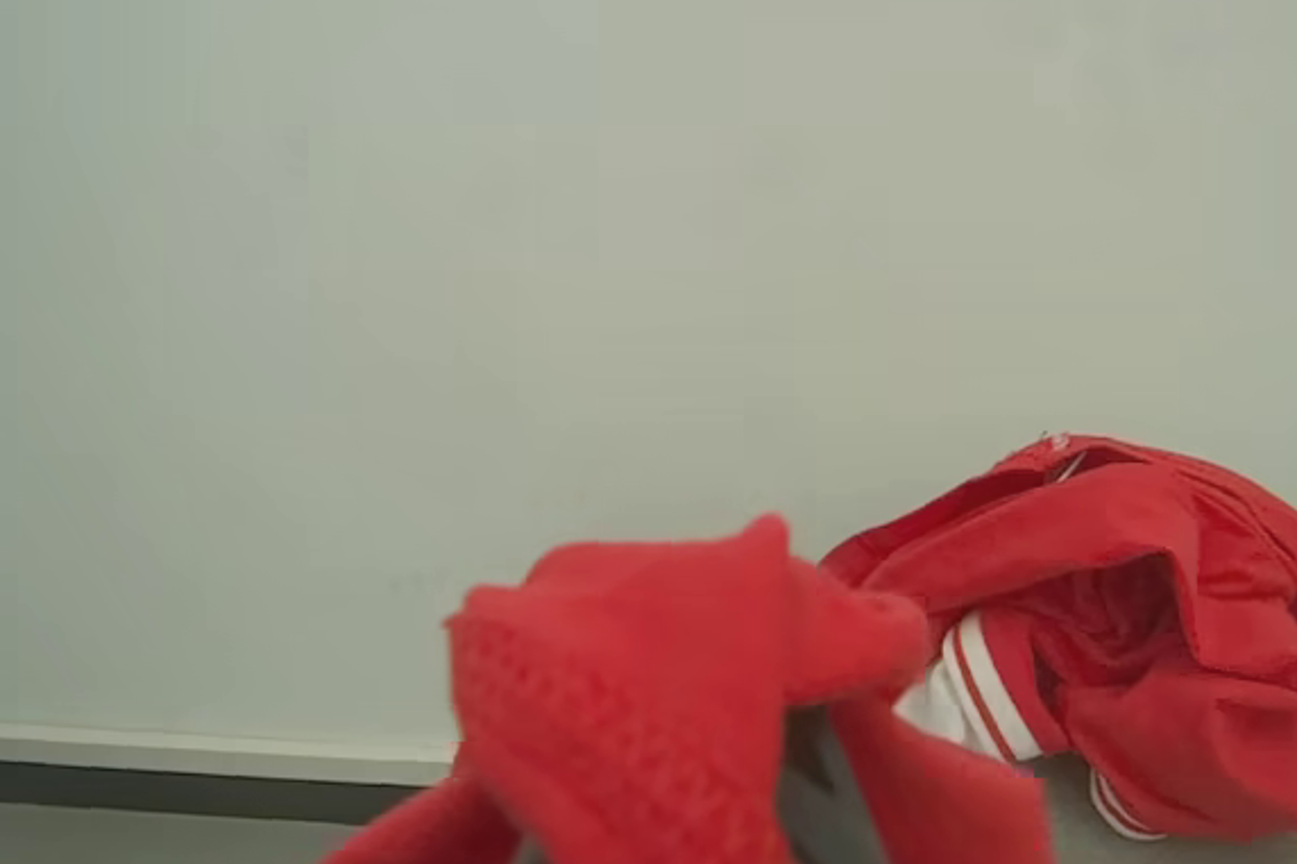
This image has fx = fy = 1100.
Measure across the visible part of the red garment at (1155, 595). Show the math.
Actual size: about 11.1 cm
Opposite edges: (1057, 748), (1234, 474)
Apparent size = sqrt((1234 - 1057)^2 + (748 - 474)^2) = 326 px
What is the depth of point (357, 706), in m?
0.754
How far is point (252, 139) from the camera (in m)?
0.583
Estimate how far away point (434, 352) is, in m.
0.638
